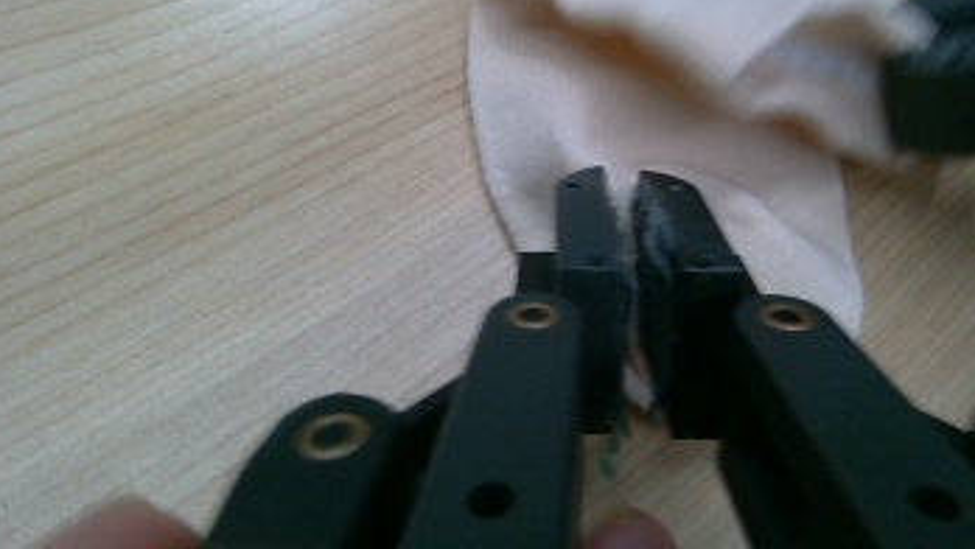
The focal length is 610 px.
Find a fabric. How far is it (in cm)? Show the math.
Location: (685, 65)
Edge pixels: (470, 55), (889, 156)
Apparent size = √((889 − 470)² + (156 − 55)²) = 431 px
Physical size ≈ 8.4 cm
Distance from the camera = focal length × physical size ÷ apparent size = 610 × 8.4 ÷ 431 = 11.9 cm
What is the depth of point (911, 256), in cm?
12.8
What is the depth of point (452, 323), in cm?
10.5
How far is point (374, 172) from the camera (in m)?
0.116
